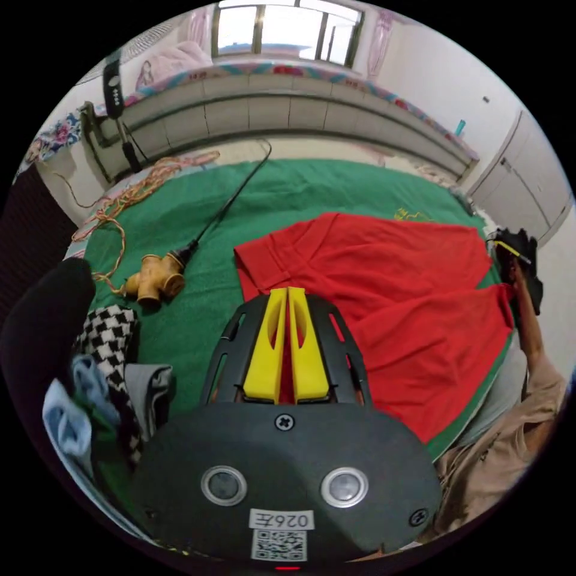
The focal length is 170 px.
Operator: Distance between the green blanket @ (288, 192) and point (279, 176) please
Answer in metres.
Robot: 0.054m
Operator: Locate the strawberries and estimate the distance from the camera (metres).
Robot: not visible
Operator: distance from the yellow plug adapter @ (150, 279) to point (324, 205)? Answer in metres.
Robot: 0.352m
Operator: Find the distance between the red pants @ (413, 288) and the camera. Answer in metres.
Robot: 0.249m
